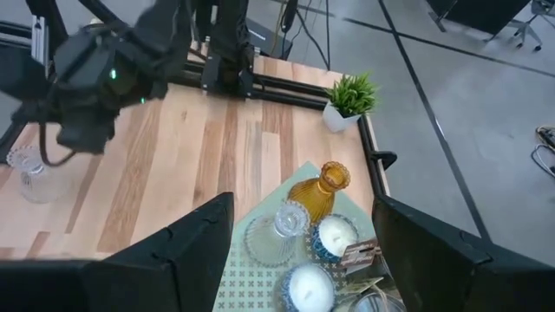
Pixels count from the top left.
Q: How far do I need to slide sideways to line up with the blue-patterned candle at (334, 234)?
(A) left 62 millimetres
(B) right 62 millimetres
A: B
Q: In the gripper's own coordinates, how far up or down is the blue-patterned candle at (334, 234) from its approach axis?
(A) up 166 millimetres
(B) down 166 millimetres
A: B
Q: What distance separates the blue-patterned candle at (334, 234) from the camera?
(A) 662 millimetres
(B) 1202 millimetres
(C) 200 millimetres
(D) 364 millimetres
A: D
